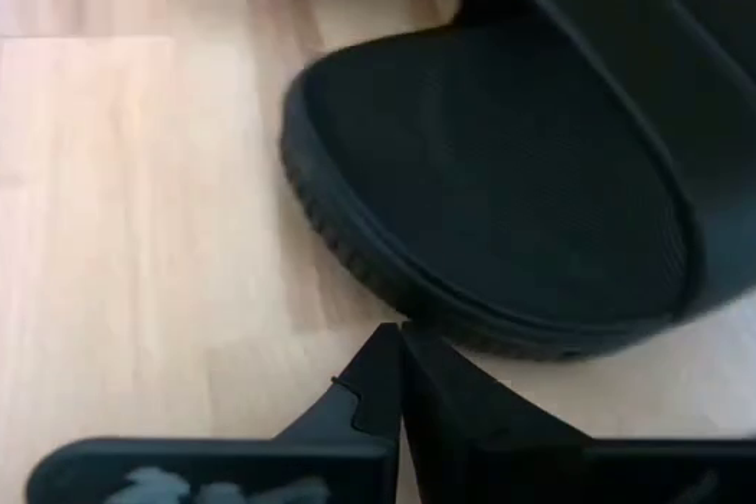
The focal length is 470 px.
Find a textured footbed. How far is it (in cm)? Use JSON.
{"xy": [483, 146], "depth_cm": 11.8}
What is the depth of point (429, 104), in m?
0.122
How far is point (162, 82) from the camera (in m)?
0.133
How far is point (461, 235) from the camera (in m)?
0.106
